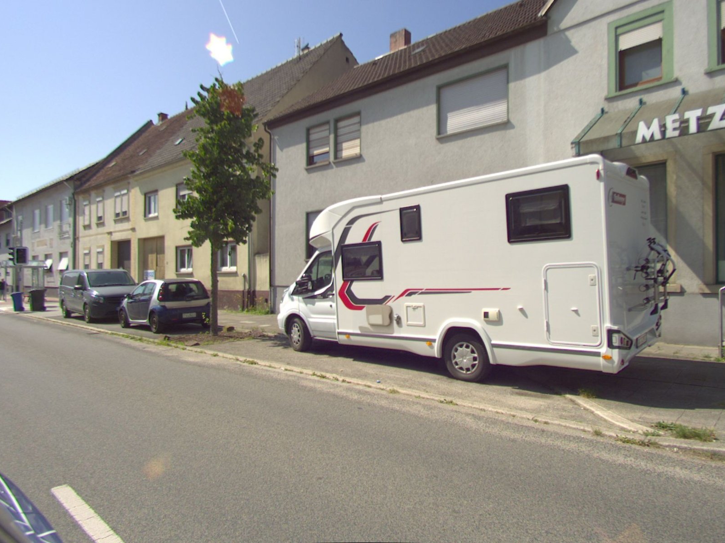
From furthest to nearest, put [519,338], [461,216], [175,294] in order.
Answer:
[175,294] > [461,216] > [519,338]

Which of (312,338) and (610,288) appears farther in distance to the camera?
(312,338)

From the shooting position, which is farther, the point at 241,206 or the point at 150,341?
the point at 150,341

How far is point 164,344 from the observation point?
10954mm

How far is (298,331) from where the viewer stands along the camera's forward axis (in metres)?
9.04

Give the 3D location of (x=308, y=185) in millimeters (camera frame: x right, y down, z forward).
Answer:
(-1854, -2908, 15762)

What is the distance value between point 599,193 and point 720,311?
512cm

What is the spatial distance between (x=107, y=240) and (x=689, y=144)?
2953cm

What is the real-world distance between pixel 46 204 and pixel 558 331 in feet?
139

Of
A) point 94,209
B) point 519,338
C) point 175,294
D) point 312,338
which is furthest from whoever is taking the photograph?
point 94,209

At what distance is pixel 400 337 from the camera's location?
23.2 ft

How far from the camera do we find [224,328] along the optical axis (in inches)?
543

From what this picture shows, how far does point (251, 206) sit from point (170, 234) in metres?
13.3

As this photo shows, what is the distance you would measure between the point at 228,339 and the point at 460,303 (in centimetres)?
718

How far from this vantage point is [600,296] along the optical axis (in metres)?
5.07

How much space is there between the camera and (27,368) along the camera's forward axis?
26.2ft

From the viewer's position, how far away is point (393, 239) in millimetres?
7070

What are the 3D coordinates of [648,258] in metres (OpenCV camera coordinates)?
(3.55, -0.16, 5.57)

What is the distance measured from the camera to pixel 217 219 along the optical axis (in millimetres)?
10861

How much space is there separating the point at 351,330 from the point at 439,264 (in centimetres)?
211

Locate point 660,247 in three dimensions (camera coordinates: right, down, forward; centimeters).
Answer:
(364, -28, 547)

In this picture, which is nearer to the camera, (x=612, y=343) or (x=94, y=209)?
(x=612, y=343)

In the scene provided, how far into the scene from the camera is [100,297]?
15.7 meters
